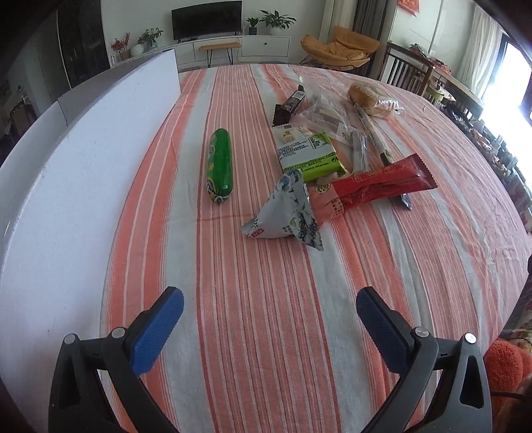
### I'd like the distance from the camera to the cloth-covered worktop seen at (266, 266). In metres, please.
0.149 metres

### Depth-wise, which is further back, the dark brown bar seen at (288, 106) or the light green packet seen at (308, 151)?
the dark brown bar

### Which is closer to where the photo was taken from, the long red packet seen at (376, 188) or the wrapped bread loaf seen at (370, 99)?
the long red packet

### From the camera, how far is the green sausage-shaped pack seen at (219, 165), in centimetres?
16.9 centimetres

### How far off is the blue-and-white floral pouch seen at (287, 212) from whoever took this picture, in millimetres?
138 millimetres

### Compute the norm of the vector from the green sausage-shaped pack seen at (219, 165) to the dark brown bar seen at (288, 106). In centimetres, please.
14.4 centimetres

